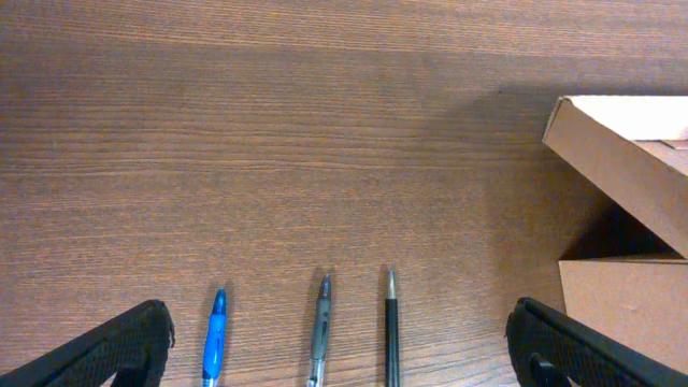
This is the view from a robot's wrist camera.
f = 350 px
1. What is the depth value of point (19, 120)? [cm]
24.8
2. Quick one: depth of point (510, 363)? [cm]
26.5
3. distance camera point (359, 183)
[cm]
27.4
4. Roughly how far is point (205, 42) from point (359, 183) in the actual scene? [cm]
16.7
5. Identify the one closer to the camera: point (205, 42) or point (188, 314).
point (188, 314)
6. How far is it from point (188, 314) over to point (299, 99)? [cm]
17.9
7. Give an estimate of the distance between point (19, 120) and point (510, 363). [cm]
40.4
